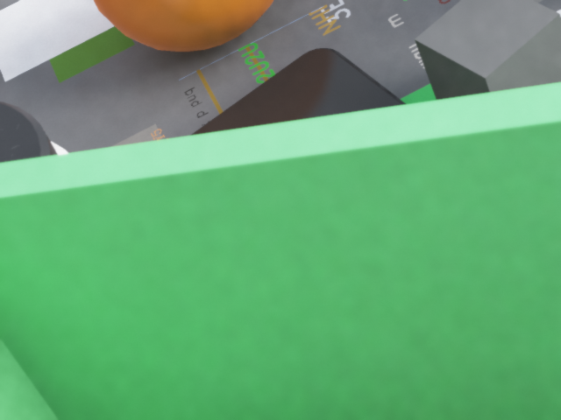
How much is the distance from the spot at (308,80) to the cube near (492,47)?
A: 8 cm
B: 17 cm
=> A: 8 cm
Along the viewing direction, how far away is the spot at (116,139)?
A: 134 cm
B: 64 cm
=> B: 64 cm
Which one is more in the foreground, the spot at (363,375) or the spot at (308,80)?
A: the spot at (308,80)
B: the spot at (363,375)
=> B: the spot at (363,375)
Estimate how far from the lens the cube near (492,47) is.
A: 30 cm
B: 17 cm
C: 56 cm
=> C: 56 cm
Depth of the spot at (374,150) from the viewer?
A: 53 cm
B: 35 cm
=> B: 35 cm
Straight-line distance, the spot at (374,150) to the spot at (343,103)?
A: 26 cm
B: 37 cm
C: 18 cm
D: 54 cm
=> A: 26 cm
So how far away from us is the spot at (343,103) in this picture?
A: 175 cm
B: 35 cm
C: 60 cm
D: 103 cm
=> C: 60 cm
